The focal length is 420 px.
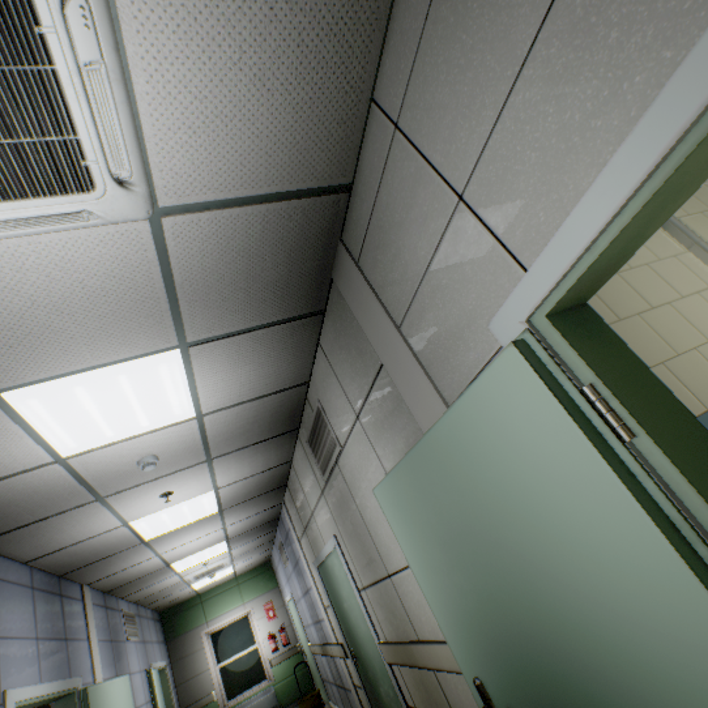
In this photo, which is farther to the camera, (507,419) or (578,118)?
(507,419)

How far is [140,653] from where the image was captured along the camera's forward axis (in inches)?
303

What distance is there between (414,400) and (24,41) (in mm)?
1963

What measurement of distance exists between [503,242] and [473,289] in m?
0.23

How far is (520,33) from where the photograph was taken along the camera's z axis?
1.18 metres

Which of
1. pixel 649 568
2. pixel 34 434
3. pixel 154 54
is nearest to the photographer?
pixel 649 568

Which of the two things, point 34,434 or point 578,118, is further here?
point 34,434

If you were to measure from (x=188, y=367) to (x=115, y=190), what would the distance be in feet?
4.76

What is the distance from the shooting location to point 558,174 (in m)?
1.19

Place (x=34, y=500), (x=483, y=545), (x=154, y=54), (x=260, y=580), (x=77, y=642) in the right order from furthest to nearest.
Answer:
(x=260, y=580) > (x=77, y=642) > (x=34, y=500) > (x=483, y=545) > (x=154, y=54)

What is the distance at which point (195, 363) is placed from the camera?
2.79m

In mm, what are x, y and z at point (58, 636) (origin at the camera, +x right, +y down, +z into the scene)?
(-3296, 3147, 4549)

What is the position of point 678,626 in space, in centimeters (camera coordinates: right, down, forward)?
(84, 70, 111)

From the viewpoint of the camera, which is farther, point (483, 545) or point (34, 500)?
point (34, 500)

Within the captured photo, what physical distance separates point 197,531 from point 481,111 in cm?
644

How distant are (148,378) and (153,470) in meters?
1.56

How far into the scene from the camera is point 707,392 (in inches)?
72.6

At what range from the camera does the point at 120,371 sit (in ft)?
8.26

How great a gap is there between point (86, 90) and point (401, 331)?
1562mm

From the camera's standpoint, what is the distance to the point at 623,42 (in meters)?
0.97

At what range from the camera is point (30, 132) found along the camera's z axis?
1.31 metres

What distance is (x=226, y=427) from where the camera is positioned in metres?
3.79

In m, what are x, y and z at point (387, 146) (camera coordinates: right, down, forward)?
(0.14, -0.91, 1.85)
